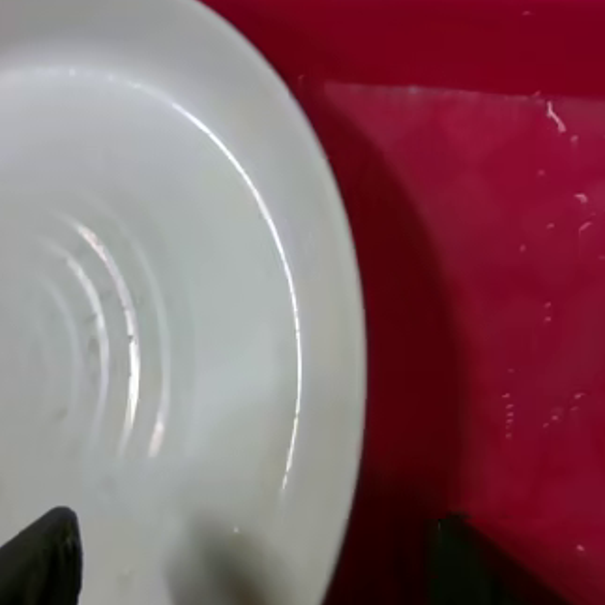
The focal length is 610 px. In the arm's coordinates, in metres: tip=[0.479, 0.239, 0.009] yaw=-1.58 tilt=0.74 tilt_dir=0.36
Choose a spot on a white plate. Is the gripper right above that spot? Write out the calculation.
White plate: pixel (105, 364)
Where the gripper would land: (271, 531)
Gap right in the picture ≈ -0.037 m
Gap up in the picture ≈ 0.032 m
Picture right, in the arm's axes = (cos(yaw), sin(yaw)) = (cos(-1.58), sin(-1.58)) = (-0.009, -1.000)
Picture up, in the arm's axes = (-sin(yaw), cos(yaw)) = (1.000, -0.009)
Move = gap right × picture right + gap up × picture up = -0.037 × (-0.009, -1.000) + 0.032 × (1.000, -0.009) = (0.032, 0.037) m
Goal = tip + move = (0.479, 0.239) + (0.032, 0.037) = (0.511, 0.276) m
Distance to move = √(0.032² + 0.037²) = 0.049 m
Lined up (within 0.02 m)? 0.049 ≥ 0.02, so no
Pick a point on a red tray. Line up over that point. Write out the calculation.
Red tray: pixel (589, 130)
Where the gripper would land: (271, 531)
Gap right in the picture ≈ 0.057 m
Gap up in the picture ≈ 0.070 m
Picture right, in the arm's axes = (cos(yaw), sin(yaw)) = (cos(-1.58), sin(-1.58)) = (-0.009, -1.000)
Picture up, in the arm's axes = (-sin(yaw), cos(yaw)) = (1.000, -0.009)
Move = gap right × picture right + gap up × picture up = 0.057 × (-0.009, -1.000) + 0.070 × (1.000, -0.009) = (0.069, -0.058) m
Goal = tip + move = (0.479, 0.239) + (0.069, -0.058) = (0.548, 0.181) m
Distance to move = √(0.069² + (-0.058)²) = 0.090 m
Lined up to begin with (within 0.02 m)? 0.090 ≥ 0.02, so no
